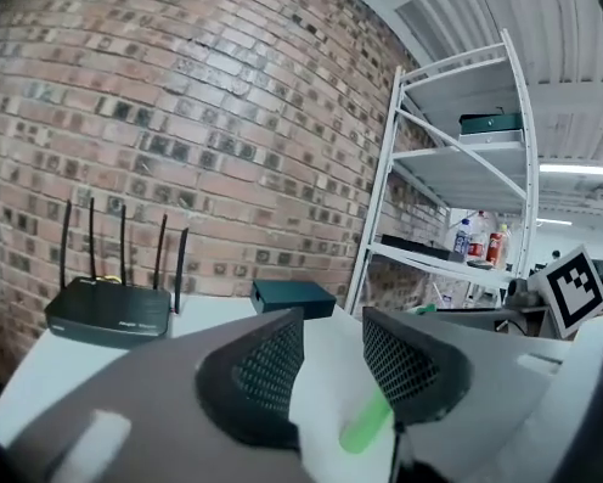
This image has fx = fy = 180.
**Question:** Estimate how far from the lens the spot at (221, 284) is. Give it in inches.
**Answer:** Estimated at 22.2in.

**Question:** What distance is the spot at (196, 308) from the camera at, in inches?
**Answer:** Close to 18.4in.

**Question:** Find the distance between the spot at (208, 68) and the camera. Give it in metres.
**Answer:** About 0.385m.

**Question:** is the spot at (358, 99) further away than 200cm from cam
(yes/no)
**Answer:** no

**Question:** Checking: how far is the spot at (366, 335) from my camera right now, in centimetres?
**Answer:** It's roughly 11.4cm from the lens.

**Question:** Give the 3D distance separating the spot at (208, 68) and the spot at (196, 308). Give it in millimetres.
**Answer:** Roughly 675mm.

